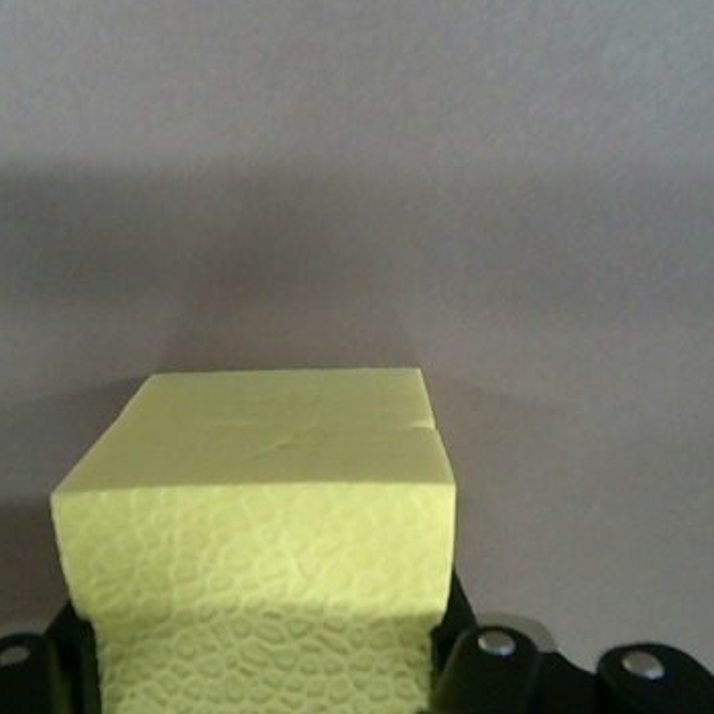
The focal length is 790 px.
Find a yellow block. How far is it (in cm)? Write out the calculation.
Location: (257, 519)
Edge pixels: (64, 569), (450, 569)
Size in pixels = 450 - 64 = 386 px
True size ≈ 5.9 cm
Distance from the camera = focal length * true size / size in pixels = 790 * 5.9 / 386 = 12.1 cm
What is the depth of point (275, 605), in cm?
12.1
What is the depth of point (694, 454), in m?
0.176
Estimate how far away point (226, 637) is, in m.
0.121
